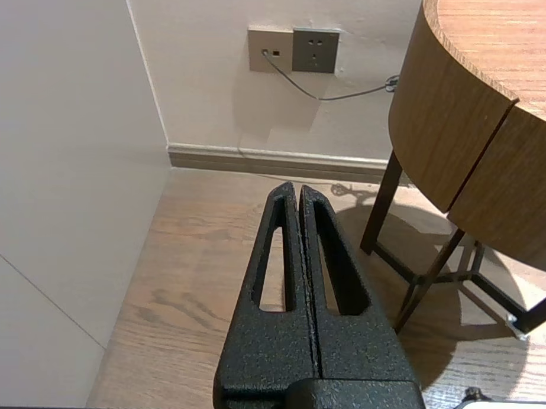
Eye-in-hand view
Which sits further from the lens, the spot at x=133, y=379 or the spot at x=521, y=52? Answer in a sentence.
That would be the spot at x=133, y=379.
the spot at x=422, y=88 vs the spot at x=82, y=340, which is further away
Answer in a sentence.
The spot at x=82, y=340 is farther.
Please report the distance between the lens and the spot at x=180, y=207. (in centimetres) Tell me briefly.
Maybe 96.0 cm.
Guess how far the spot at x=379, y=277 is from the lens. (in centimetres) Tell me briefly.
Looks like 86.8 cm.
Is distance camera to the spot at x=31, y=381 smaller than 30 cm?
nope
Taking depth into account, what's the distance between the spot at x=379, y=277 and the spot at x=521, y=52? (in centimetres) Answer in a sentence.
It's about 58.9 cm.
